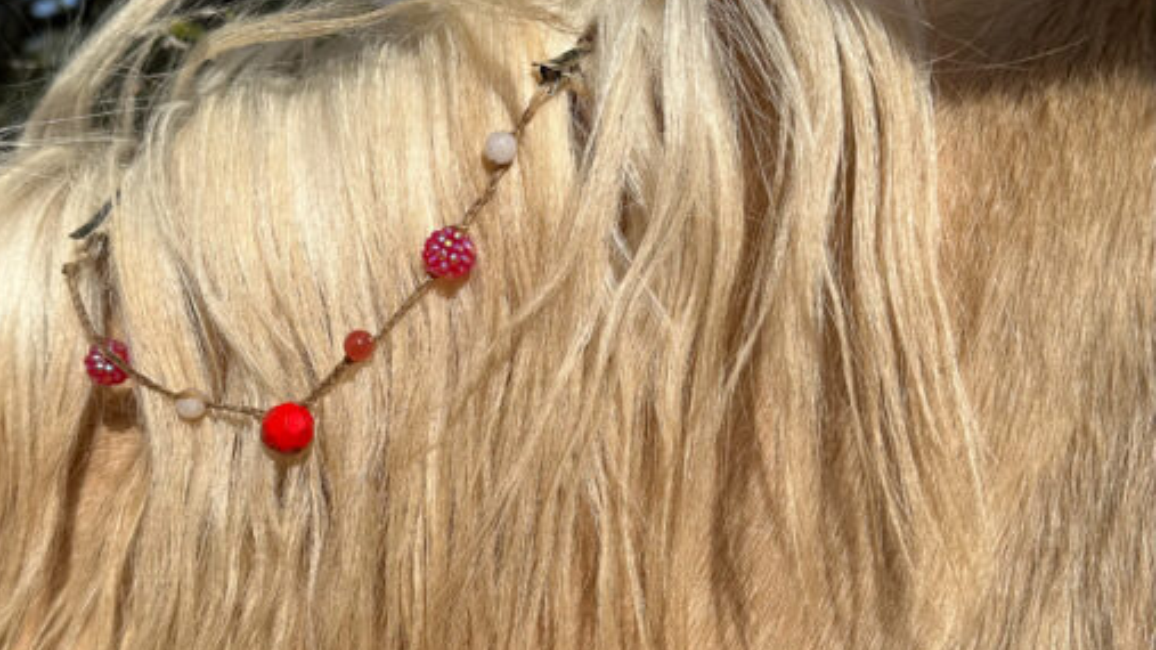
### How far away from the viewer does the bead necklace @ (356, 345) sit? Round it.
Approximately 90 centimeters.

